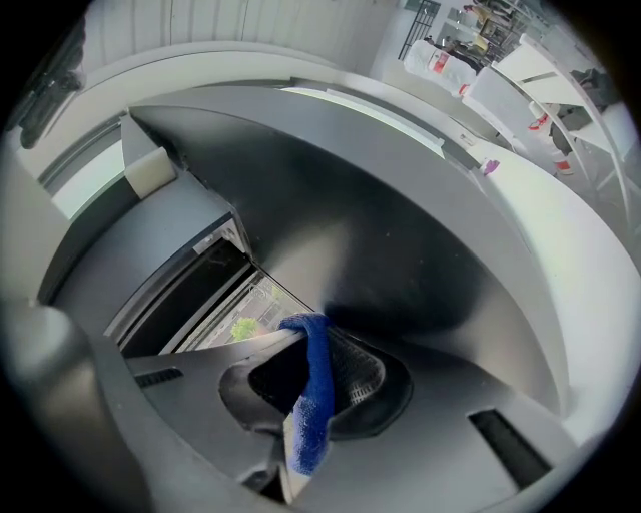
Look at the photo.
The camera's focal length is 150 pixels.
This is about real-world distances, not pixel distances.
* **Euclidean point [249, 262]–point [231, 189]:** 7.3 cm
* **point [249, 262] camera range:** 12.4 cm
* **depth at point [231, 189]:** 6.5 cm
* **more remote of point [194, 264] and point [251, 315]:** Point [251, 315]
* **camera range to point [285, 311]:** 14.3 cm
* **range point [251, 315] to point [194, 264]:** 7.2 cm
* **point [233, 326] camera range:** 12.7 cm
